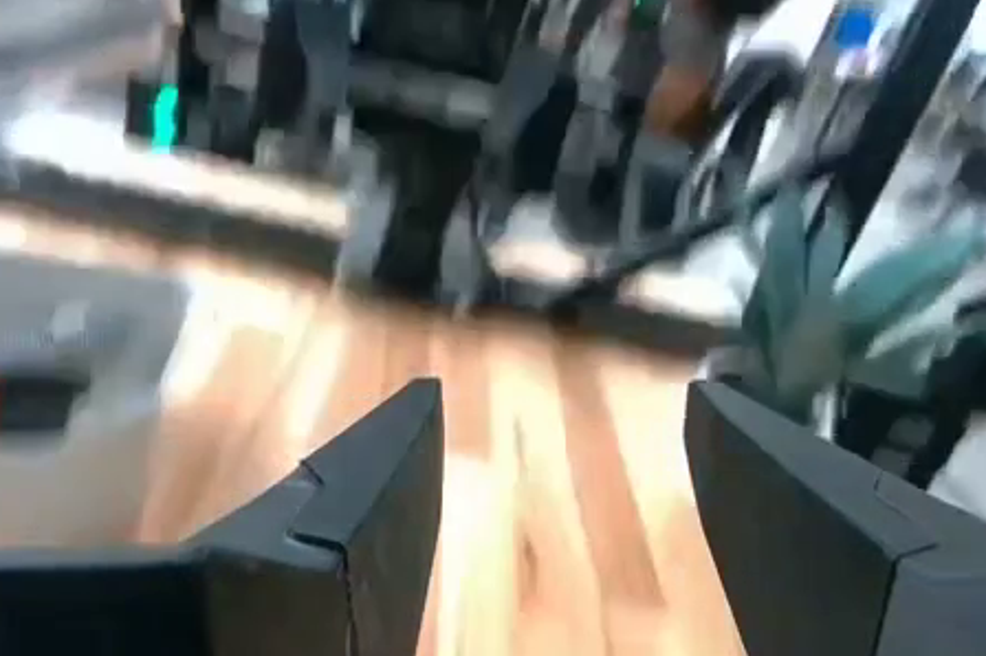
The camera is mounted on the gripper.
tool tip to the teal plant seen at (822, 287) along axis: 333 millimetres
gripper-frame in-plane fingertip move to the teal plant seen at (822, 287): right: 184 millimetres / down: 98 millimetres
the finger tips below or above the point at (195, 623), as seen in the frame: above
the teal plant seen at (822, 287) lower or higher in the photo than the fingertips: higher
